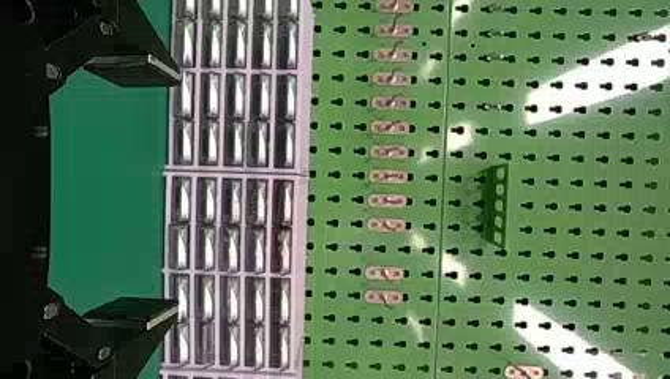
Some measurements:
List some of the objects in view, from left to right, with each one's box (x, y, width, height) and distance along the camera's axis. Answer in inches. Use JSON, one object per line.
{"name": "purple plastic rack", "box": [161, 0, 152, 379], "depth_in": 21.7}
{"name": "green pegboard", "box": [305, 0, 365, 377], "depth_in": 28.0}
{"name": "metal pegboard hook", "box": [376, 120, 30, 14], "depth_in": 27.3}
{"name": "metal pegboard hook", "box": [482, 28, 24, 10], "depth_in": 27.1}
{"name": "metal pegboard hook", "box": [482, 52, 27, 10], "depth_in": 27.1}
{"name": "metal pegboard hook", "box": [629, 32, 38, 11], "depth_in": 26.8}

